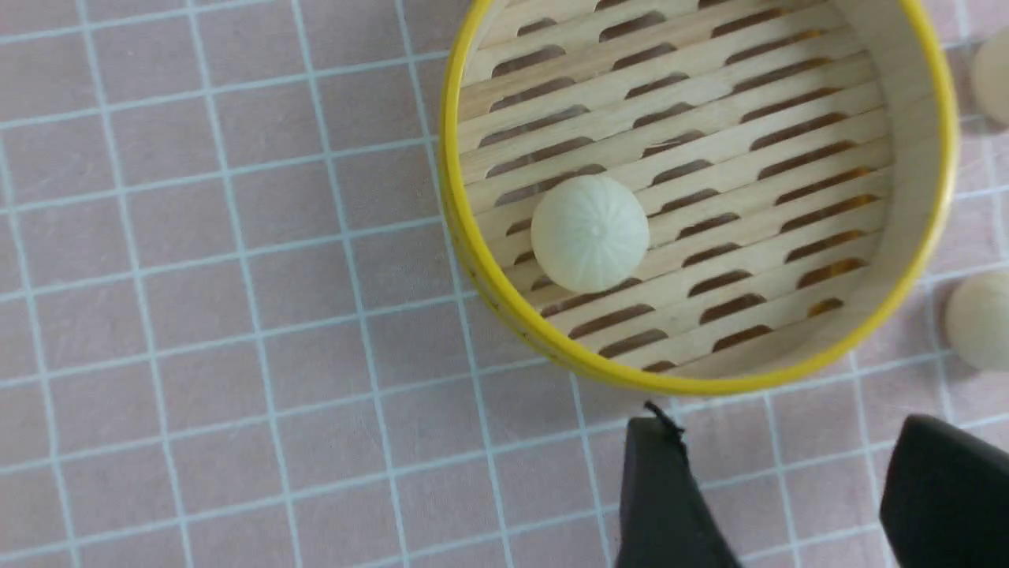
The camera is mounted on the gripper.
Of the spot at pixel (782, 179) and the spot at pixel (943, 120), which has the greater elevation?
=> the spot at pixel (943, 120)
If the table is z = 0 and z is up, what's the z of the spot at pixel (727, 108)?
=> approximately 1.3 inches
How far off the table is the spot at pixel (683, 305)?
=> approximately 1.2 inches
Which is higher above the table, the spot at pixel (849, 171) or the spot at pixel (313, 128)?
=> the spot at pixel (849, 171)
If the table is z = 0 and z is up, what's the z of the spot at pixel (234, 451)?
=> approximately 0.0 inches
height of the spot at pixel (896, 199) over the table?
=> approximately 1.8 inches
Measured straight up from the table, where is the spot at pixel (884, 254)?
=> approximately 1.8 inches
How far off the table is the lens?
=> approximately 13.2 inches
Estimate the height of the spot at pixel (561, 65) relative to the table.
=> approximately 1.2 inches
